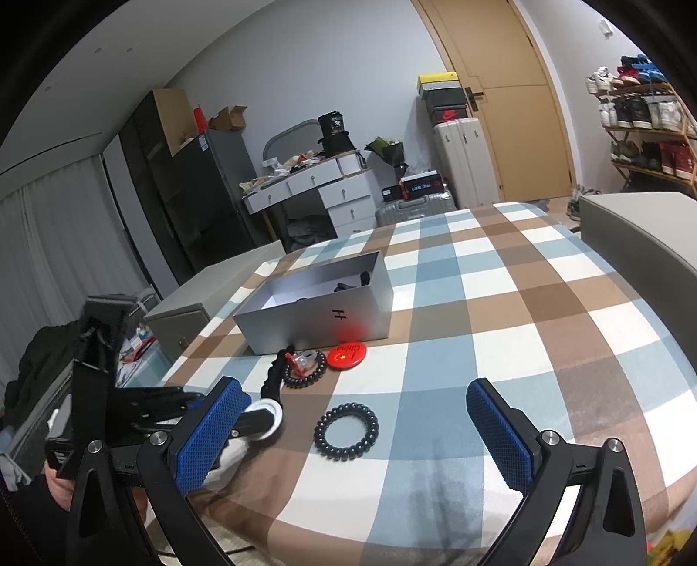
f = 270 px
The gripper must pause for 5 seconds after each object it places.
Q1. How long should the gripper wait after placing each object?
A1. It should wait 5 seconds after each object.

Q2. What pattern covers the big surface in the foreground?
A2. Checked

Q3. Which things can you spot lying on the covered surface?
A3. There is an open grey box, dark beaded loops, a red round object and a white round piece.

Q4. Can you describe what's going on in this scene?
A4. A gripper with blue textured pads reaches over a checked surface that holds a grey open box, dark beaded loops and a red round object. A second gripper on the left is by a beaded loop and a white round piece. Behind them is a room with a white desk, a suitcase, a wooden door and a rack of shoes.

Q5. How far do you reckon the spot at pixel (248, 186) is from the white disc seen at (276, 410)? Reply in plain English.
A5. The distance from the spot at pixel (248, 186) to the white disc seen at (276, 410) is 2184 mm.

